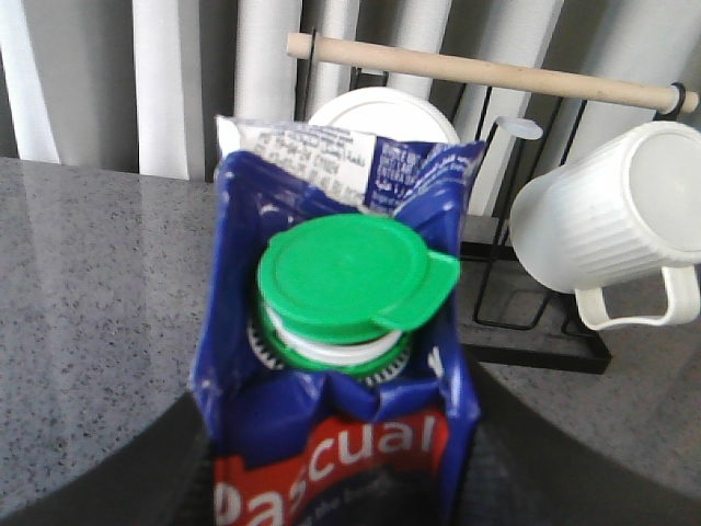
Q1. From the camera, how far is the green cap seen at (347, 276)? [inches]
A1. Seen from the camera, the green cap seen at (347, 276) lies at a depth of 3.4 inches.

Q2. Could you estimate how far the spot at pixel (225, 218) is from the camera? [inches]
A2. The spot at pixel (225, 218) sits 3.6 inches from the camera.

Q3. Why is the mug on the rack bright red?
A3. It isn't red; the mug is white.

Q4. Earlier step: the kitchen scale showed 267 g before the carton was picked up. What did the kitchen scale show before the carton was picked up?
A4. 267 g

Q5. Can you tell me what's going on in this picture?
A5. A blue and red carton with a green lid is in front of the camera, with a speckled grey countertop and a dark rack holding a white mug behind it.

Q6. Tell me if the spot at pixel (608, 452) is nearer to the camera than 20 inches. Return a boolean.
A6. true

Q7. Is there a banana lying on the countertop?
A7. No, there is no banana on the countertop.

